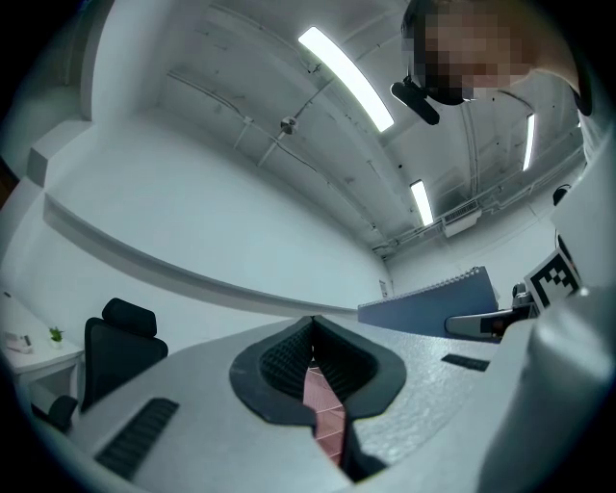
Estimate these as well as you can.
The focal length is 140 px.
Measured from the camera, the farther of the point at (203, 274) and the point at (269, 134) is the point at (269, 134).
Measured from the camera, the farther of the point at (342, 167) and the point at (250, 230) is the point at (342, 167).
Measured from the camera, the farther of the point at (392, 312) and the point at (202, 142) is the point at (202, 142).
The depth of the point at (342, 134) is 1.72 m.
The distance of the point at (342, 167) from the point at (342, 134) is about 0.52 m.
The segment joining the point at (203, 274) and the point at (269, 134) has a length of 1.63 m.
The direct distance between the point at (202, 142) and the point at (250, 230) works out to 1.28 m.
